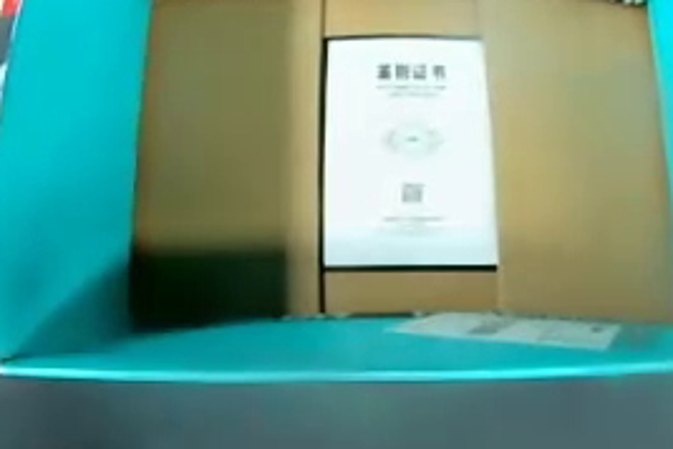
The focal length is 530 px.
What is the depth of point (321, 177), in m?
0.344
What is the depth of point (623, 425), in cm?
35.3
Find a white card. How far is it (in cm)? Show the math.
Pixel: (409, 155)
Endpoints: (323, 152), (492, 152)
Span in pixels = 492 - 323 = 169 px
True span: about 11.3 cm
Distance = focal length * true span / span in pixels = 530 * 11.3 / 169 = 35.4 cm
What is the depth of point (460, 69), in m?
0.344
